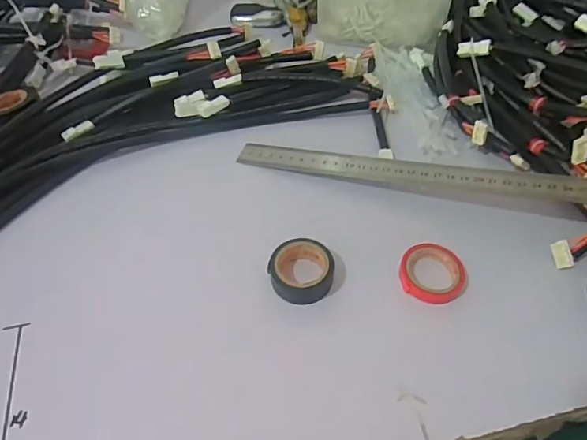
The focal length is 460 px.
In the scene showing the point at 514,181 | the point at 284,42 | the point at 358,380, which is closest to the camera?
the point at 514,181

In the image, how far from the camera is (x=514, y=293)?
364mm

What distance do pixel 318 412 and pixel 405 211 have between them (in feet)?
0.670

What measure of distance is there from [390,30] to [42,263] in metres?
0.412

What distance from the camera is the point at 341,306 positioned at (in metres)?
0.445

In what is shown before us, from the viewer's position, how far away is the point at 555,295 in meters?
0.335

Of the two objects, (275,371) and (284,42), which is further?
(284,42)

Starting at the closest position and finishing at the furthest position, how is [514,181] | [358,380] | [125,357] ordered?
1. [514,181]
2. [125,357]
3. [358,380]

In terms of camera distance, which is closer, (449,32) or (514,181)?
(514,181)

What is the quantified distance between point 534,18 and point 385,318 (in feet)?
1.122

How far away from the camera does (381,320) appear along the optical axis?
43.4cm

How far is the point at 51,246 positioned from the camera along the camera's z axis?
0.373m

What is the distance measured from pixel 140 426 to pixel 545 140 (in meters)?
0.410

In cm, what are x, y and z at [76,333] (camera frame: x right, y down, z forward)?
(-17.6, 9.2, 36.9)

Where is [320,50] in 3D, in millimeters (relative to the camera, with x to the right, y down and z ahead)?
(29, -180, 482)

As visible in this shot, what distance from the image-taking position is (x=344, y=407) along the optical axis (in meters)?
0.427

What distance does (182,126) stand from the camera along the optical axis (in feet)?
1.402

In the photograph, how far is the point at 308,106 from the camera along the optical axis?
0.448 meters

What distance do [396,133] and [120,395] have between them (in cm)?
33.2

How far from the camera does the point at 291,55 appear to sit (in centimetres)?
47.8

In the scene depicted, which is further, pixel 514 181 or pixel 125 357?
pixel 125 357

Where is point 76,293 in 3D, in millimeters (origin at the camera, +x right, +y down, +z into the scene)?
(-179, 61, 378)

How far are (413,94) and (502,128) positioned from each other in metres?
0.090
